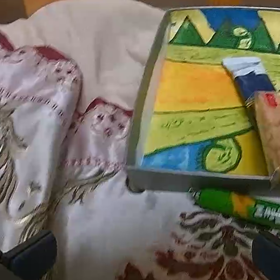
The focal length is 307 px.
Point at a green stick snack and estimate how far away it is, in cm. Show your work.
Location: (256, 209)
Edges: (247, 222), (253, 197)
Apparent size = √((253 - 247)² + (222 - 197)²) = 26 px
Real size ≈ 1.9 cm
Depth = focal length × real size / apparent size = 307 × 1.9 / 26 = 22.4 cm
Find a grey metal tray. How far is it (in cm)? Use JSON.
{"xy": [235, 180], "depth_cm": 21.7}
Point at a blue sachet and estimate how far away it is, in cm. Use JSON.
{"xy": [252, 77], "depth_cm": 30.8}
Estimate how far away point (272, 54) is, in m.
0.340
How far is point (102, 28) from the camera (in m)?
0.355
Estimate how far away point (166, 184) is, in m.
0.243
